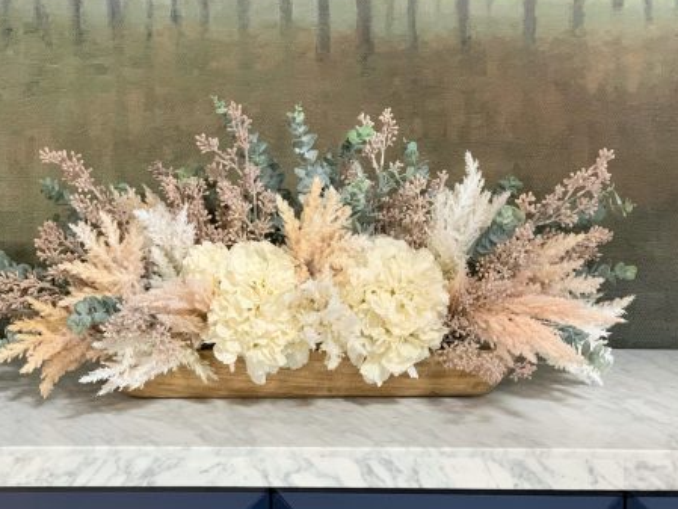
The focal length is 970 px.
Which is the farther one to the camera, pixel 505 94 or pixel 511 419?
pixel 505 94

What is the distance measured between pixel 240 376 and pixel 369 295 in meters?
0.22

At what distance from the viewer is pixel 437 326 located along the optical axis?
4.04 ft

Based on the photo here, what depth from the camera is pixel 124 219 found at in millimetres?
1339

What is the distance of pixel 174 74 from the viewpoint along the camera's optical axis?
5.05 feet

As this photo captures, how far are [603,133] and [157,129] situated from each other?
71 centimetres

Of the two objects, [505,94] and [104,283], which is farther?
[505,94]

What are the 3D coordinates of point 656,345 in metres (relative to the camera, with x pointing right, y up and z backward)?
(0.52, -0.15, -1.59)

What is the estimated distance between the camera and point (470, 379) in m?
1.30

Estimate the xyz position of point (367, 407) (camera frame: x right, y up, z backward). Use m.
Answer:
(0.04, -0.20, -1.28)

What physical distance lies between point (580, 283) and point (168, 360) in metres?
0.55

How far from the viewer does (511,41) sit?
1.52 meters

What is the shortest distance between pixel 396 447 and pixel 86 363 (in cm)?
56

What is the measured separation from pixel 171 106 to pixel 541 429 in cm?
77

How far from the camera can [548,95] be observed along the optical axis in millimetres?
1531

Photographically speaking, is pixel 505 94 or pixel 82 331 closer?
pixel 82 331

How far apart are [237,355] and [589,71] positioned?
725 mm

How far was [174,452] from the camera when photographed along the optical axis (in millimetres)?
1128

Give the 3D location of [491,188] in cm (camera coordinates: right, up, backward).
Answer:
(24, 11, -155)

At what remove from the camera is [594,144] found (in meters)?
1.54

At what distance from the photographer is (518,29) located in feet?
4.98
